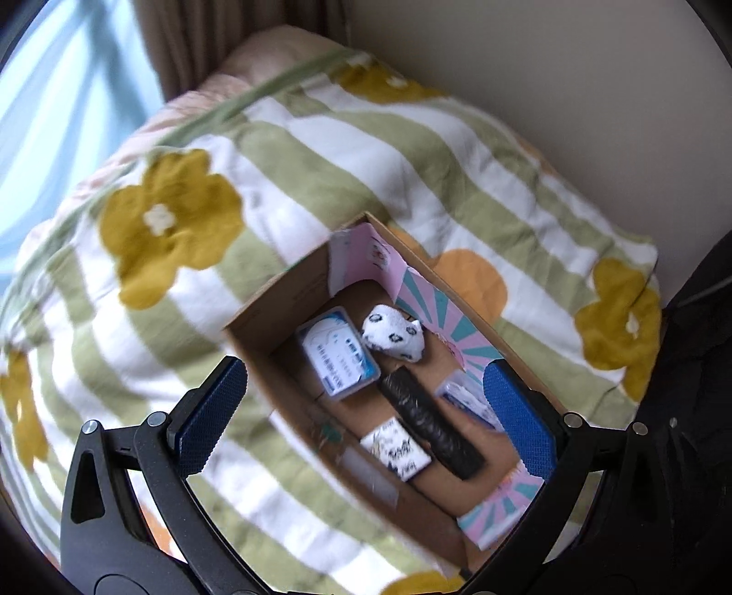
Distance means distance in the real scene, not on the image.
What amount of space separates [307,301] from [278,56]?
57.1 cm

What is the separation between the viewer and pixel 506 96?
0.497 metres

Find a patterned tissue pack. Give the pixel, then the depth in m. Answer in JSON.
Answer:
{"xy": [395, 451], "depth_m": 0.245}

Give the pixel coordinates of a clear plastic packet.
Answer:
[467,397]

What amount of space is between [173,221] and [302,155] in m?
0.206

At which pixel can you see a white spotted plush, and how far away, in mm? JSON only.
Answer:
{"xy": [394, 335], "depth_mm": 276}

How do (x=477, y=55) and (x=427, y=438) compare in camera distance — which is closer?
(x=427, y=438)

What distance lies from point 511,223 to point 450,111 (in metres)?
0.224

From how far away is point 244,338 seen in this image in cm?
24.4

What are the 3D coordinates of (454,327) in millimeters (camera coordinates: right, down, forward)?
(83, 44, 256)

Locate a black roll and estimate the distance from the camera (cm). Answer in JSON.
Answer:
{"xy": [430, 424], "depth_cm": 25.6}

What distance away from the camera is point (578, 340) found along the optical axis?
0.299 metres

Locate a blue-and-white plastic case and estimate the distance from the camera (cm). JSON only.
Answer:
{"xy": [337, 354], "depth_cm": 27.5}

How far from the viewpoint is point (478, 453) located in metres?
0.241

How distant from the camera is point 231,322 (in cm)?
22.4

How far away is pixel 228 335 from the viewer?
219mm

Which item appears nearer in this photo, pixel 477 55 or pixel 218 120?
pixel 218 120

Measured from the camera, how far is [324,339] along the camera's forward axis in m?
0.280

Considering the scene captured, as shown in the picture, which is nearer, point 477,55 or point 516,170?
point 516,170

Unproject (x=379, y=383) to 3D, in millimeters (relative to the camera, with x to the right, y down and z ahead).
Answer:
(14, 107, 280)

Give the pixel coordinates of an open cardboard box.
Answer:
(256, 347)

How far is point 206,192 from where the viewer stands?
33.7 cm

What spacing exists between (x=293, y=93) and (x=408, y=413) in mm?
583
